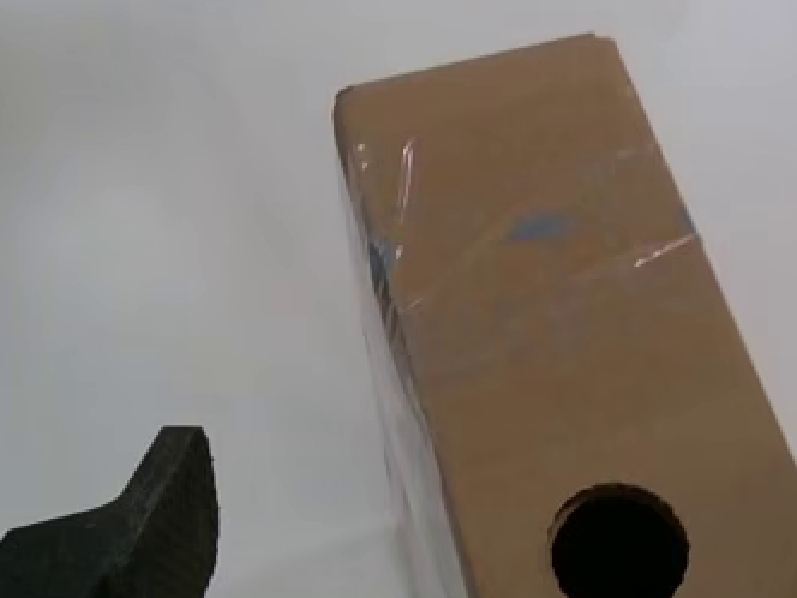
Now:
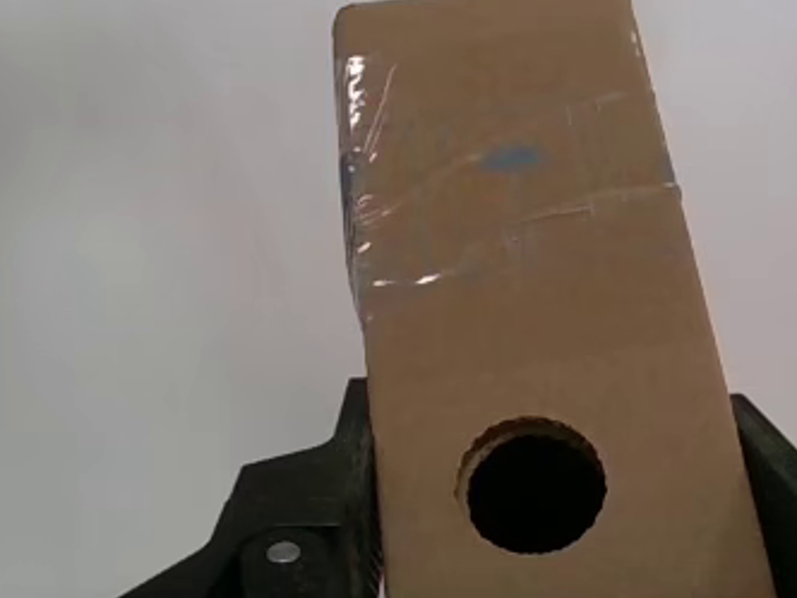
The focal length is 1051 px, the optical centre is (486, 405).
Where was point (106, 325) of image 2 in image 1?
[129, 314]
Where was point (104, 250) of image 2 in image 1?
[125, 239]
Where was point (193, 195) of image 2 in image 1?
[214, 183]
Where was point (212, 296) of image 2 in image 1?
[235, 283]
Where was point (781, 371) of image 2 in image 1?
out of view
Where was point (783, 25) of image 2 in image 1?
out of view
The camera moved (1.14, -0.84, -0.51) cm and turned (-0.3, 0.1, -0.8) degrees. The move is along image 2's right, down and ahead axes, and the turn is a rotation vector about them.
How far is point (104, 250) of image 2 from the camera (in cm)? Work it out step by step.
Same point in image 1: (125, 239)
Lens distortion: small
Corrected for the turn = (125, 239) rotated by (0.3, -0.1, 0.8) degrees = (125, 228)
Disparity in y = 228 - 250 = -22 px
Pixels from centre = 228 - 405 = -177 px
Depth = (focal length · move down - pixels from centre · move ahead) / disparity = (1051 · (-0.84) - (-177) · (-0.51)) / (-22) = (-882.84 - 90.27) / (-22) = -973.11 / (-22) = 44.2 cm
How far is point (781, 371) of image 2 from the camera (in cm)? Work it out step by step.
Same point in image 1: out of view, so can't triangulate
Depth ≈ 43.1 cm
